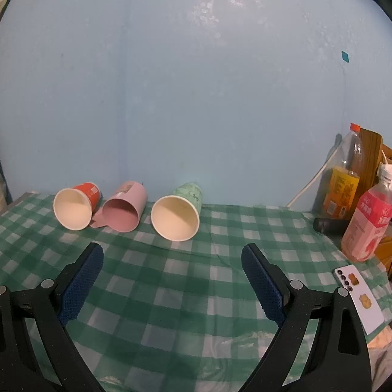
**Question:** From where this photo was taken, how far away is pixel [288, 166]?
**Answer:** Pixel [288, 166] sits about 16.3 inches away.

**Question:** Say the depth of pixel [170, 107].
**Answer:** It's roughly 13.9 inches from the lens.

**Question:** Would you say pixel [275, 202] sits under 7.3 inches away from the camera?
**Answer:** No

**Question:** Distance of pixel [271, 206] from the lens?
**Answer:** It's 18.1 inches away.

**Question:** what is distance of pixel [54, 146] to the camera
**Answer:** The camera is 14.6 inches from pixel [54, 146].

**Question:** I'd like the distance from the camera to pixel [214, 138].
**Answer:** About 15.1 inches from the camera.

